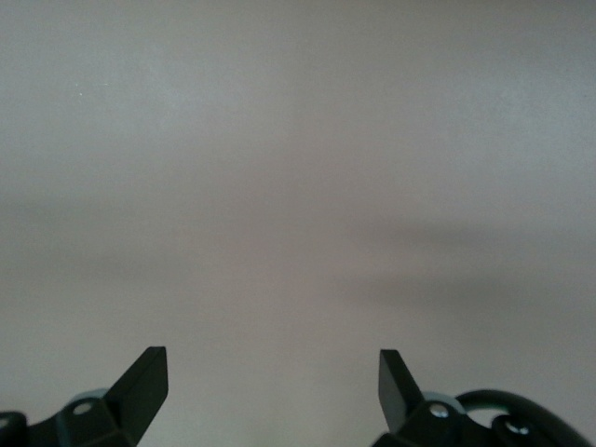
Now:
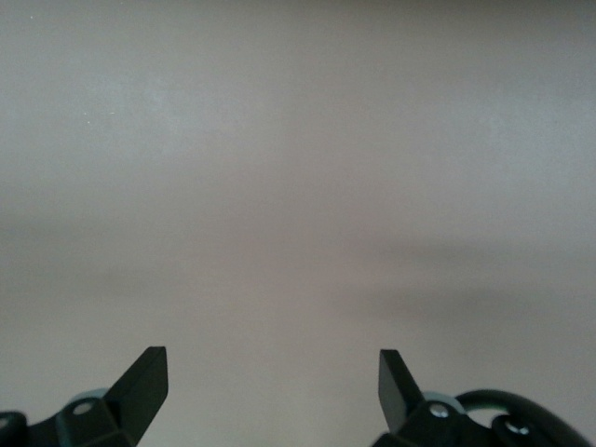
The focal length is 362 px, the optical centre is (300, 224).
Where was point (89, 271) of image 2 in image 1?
[85, 253]
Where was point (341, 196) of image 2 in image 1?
[350, 175]
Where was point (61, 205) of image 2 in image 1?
[54, 183]
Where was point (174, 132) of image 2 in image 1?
[172, 105]
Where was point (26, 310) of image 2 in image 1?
[21, 293]
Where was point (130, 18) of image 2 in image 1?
out of view
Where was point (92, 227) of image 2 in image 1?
[87, 207]
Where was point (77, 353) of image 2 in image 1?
[75, 337]
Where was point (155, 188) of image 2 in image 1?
[153, 166]
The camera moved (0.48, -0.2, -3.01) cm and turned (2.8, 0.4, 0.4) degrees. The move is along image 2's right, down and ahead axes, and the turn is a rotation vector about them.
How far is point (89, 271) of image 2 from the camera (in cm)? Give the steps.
Same point in image 1: (85, 253)
Lens distortion: small
Without the rotation = (85, 253) rotated by (-2.8, -0.4, -0.4) degrees = (81, 273)
Parallax in x = 81 − 89 = -8 px, too small to triangulate
Depth by eye ≈ 56.6 cm
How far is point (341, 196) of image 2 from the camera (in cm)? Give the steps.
Same point in image 1: (350, 175)
Lens distortion: small
Without the rotation = (350, 175) rotated by (-2.8, -0.4, -0.4) degrees = (347, 193)
Parallax in x = 347 − 341 = 6 px, too small to triangulate
Depth by eye ≈ 53.7 cm
